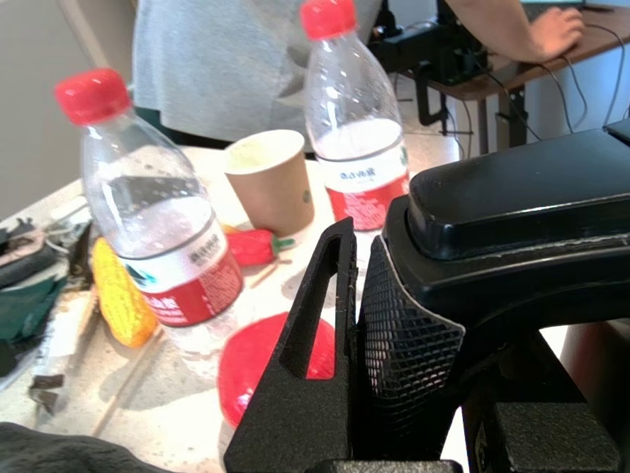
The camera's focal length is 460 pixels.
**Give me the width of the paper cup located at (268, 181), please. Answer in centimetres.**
6.7 centimetres

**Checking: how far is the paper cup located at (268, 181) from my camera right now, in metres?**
0.400 metres

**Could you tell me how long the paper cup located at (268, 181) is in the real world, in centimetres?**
9.8 centimetres

